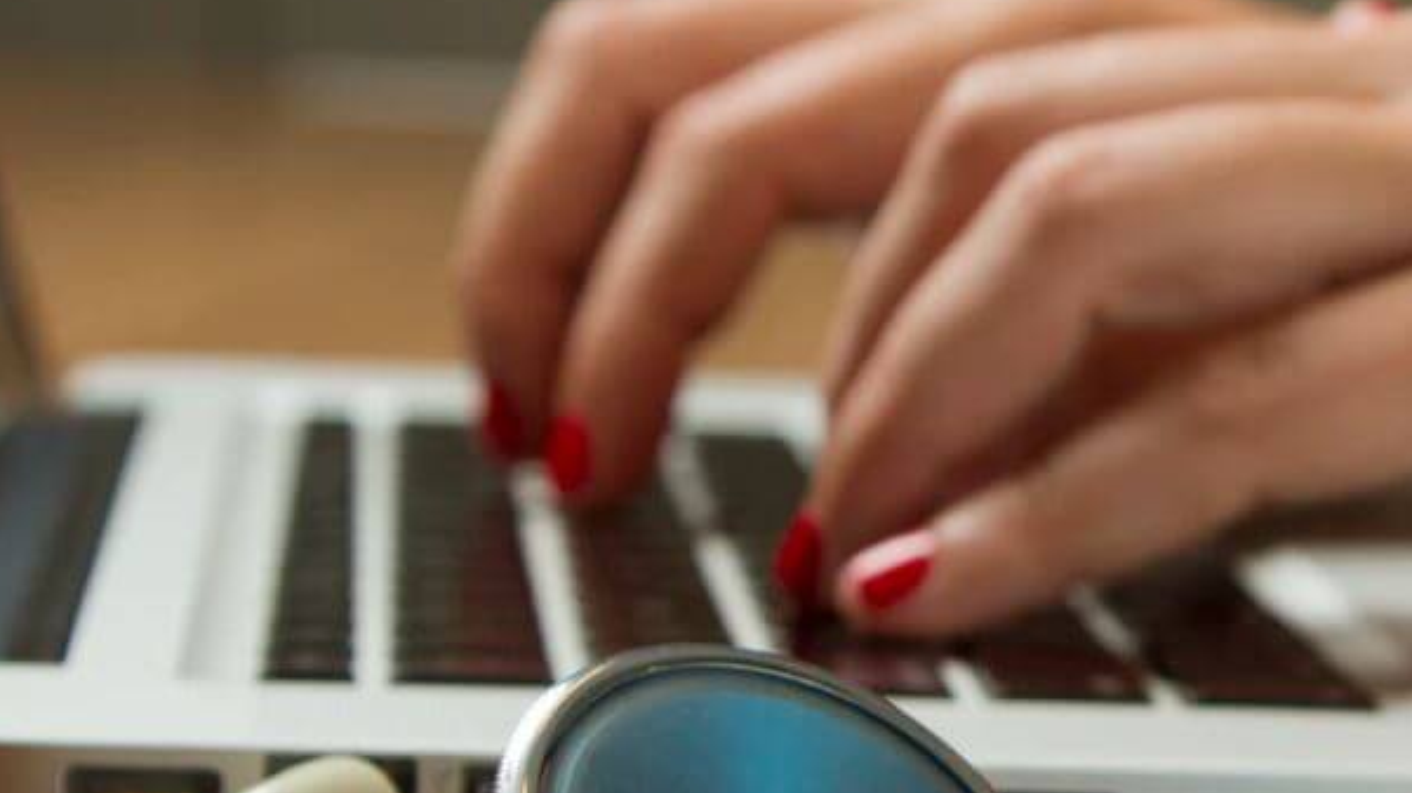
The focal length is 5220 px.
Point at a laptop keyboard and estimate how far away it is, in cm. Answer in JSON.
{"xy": [683, 610], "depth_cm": 50.5}
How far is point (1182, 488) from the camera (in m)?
0.506
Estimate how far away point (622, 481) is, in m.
0.587
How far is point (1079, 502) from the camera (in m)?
0.504
